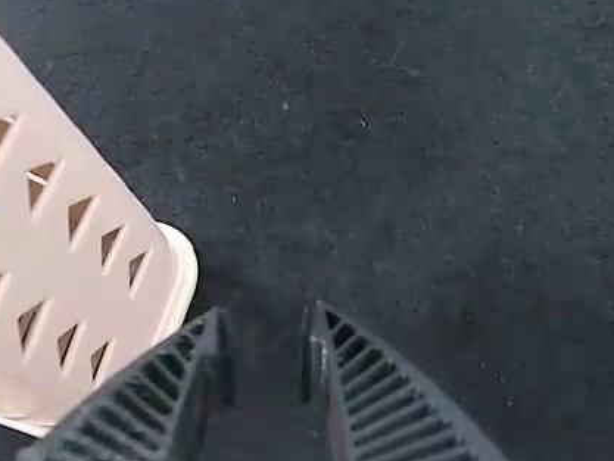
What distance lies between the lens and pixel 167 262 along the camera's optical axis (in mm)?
194

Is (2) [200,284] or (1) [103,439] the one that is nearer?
(1) [103,439]

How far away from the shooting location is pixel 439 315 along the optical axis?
0.610 feet

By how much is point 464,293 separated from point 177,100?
0.401 feet

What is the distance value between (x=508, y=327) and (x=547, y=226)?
0.103 ft

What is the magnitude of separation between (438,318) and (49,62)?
0.181m

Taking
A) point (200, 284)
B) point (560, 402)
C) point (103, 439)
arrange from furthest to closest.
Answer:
point (200, 284) > point (560, 402) > point (103, 439)

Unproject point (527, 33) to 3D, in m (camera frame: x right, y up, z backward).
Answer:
(0.069, 0.062, -0.216)

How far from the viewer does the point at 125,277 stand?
171mm

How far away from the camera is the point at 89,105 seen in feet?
0.814

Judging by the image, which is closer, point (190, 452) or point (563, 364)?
point (190, 452)

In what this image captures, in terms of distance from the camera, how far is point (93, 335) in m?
0.160

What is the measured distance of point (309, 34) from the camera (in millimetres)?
236

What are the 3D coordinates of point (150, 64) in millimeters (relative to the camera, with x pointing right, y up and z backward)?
(-58, 62, -249)

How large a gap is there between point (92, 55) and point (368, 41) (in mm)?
108

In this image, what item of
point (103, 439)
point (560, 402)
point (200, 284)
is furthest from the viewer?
point (200, 284)

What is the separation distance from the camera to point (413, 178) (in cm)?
20.5

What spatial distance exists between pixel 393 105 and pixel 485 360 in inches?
3.38

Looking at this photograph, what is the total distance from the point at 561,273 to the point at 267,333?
8.3cm

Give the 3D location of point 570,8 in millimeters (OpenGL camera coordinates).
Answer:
(82, 70, -215)

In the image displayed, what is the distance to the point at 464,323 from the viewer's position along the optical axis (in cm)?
18.3

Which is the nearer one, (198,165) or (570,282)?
(570,282)

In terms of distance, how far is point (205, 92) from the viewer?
0.237 meters
